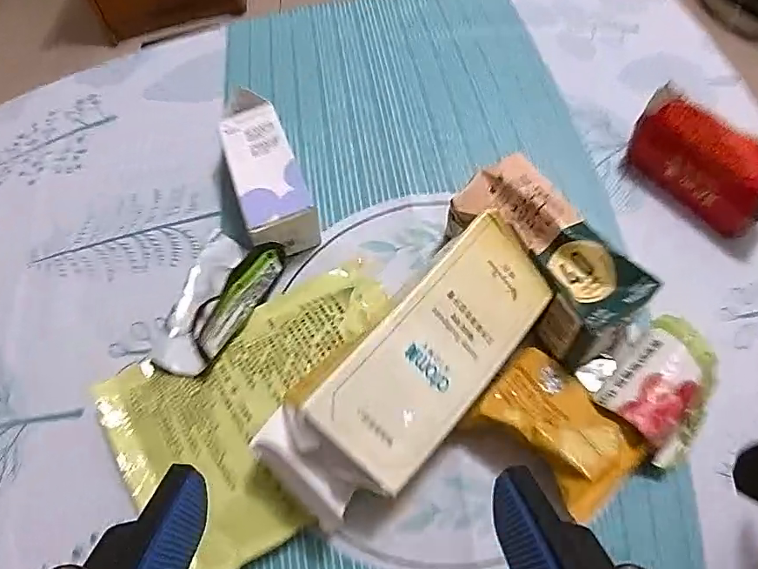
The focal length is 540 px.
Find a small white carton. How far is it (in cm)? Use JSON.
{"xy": [265, 177], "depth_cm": 27.6}
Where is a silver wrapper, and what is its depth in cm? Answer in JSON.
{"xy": [226, 304], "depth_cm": 26.2}
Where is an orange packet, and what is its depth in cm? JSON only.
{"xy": [567, 424], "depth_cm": 23.1}
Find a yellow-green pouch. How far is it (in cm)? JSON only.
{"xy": [209, 424], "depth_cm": 25.7}
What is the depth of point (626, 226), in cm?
28.5
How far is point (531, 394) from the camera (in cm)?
23.8
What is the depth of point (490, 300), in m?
0.230
